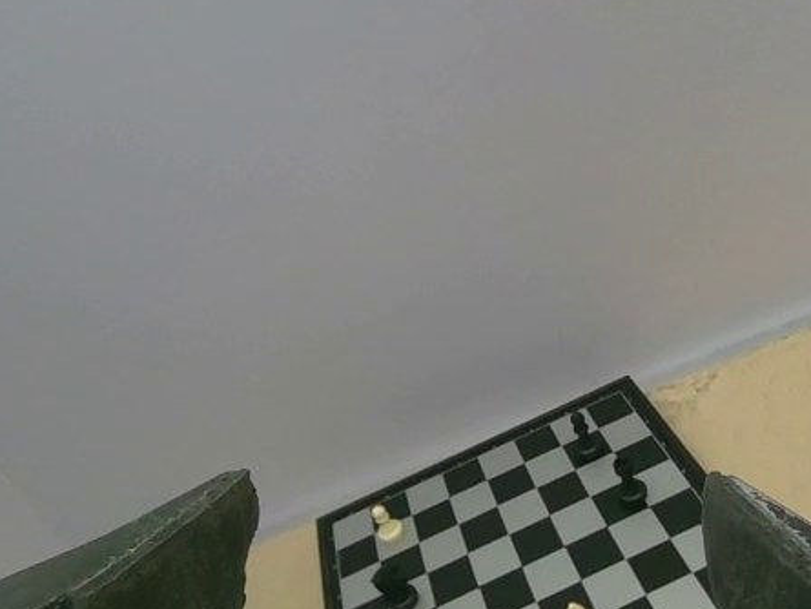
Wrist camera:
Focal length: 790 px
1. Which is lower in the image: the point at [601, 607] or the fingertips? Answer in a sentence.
The point at [601, 607] is lower in the image.
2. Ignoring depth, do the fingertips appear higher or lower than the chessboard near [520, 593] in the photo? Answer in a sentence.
In the photo, the fingertips appear higher than the chessboard near [520, 593].
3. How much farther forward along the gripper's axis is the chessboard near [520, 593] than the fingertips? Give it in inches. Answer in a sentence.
The along-axis distance from the fingertips to the chessboard near [520, 593] works out to 6.8 in.
